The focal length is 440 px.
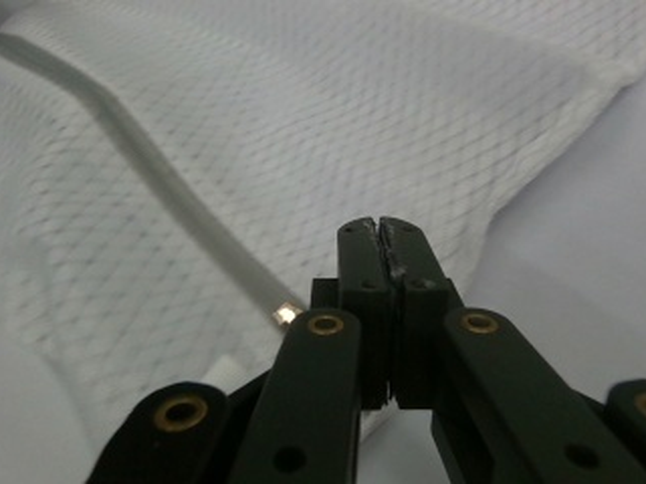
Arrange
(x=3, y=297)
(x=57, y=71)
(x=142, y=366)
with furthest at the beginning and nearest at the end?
(x=57, y=71), (x=3, y=297), (x=142, y=366)

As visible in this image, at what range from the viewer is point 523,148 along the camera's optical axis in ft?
0.50

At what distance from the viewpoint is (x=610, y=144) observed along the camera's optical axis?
0.478 feet

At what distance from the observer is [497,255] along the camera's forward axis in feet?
0.46

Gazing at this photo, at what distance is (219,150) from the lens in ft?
0.61

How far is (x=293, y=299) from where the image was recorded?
0.14m

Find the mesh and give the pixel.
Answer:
(326, 122)

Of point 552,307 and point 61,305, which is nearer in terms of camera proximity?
point 552,307

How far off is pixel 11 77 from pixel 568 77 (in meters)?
0.28

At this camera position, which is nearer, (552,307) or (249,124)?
(552,307)

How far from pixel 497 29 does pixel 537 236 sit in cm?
9.9

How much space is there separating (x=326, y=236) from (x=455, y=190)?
48mm

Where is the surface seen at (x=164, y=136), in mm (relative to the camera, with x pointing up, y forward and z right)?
(46, 195, -69)

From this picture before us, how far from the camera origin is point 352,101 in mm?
185

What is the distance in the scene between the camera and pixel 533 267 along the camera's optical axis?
13.4cm

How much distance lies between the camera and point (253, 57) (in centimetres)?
21.7

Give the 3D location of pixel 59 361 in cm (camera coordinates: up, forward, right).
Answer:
(-4.1, 15.4, -8.9)

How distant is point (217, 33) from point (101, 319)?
157 mm
